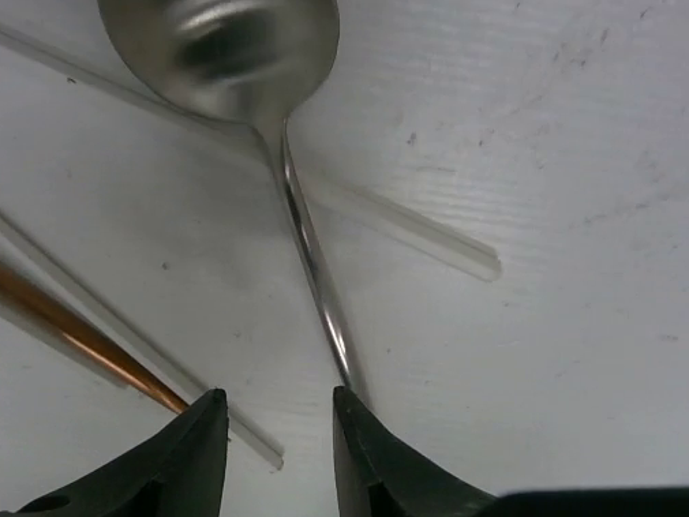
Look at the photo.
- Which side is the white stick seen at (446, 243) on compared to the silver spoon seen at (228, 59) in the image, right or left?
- right
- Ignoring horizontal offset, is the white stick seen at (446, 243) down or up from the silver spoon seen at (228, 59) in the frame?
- down
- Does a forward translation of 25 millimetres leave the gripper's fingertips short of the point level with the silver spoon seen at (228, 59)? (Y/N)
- Y
